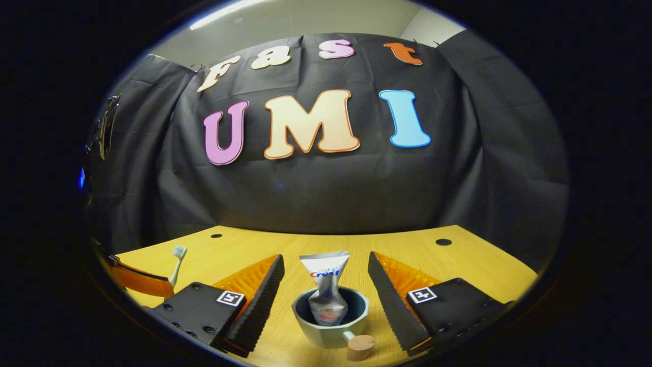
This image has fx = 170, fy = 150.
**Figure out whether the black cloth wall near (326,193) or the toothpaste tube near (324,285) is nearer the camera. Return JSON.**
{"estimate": "toothpaste tube"}

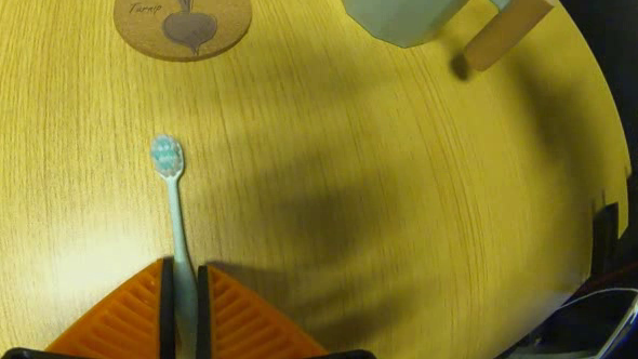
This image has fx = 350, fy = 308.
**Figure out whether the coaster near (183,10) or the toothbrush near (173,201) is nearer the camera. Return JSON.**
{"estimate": "toothbrush"}

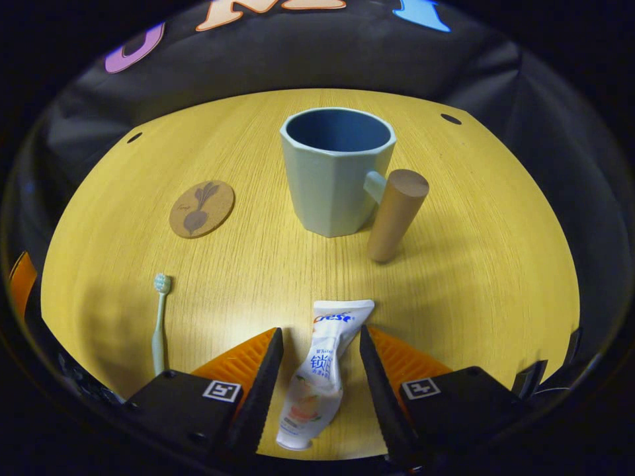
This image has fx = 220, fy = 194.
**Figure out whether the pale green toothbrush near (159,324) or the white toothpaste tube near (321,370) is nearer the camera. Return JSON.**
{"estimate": "white toothpaste tube"}

